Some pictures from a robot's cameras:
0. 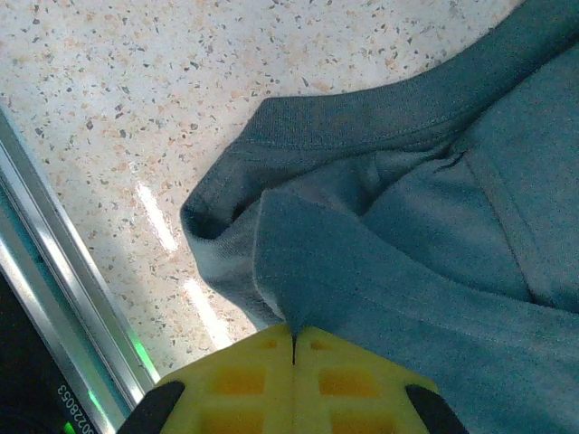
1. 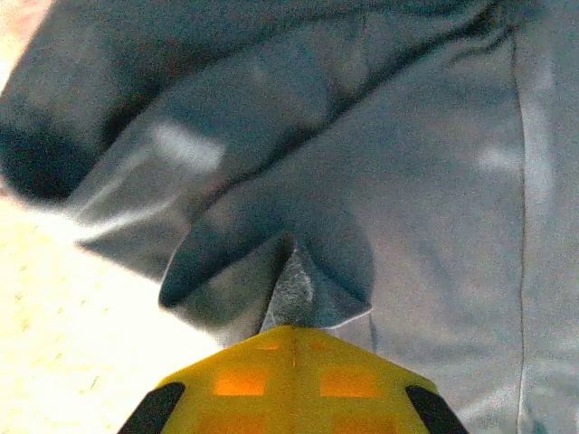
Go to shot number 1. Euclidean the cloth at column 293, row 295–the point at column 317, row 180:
0.035 m
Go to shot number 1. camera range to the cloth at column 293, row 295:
0.098 m
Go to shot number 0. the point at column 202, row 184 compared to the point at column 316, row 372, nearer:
the point at column 316, row 372
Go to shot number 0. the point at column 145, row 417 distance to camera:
0.054 m
